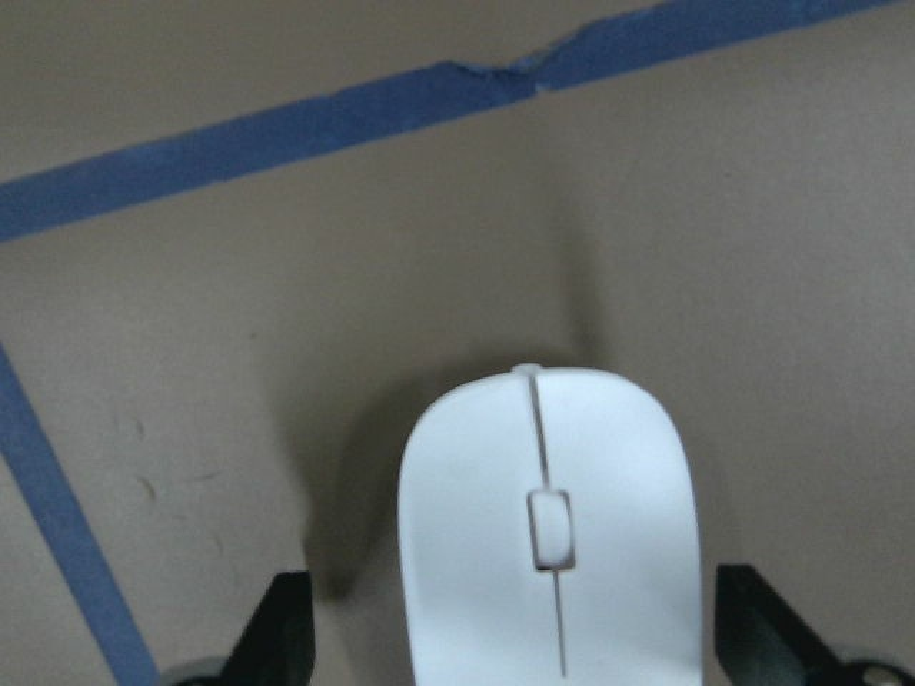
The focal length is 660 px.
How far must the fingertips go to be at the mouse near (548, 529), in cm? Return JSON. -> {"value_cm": 4.2}
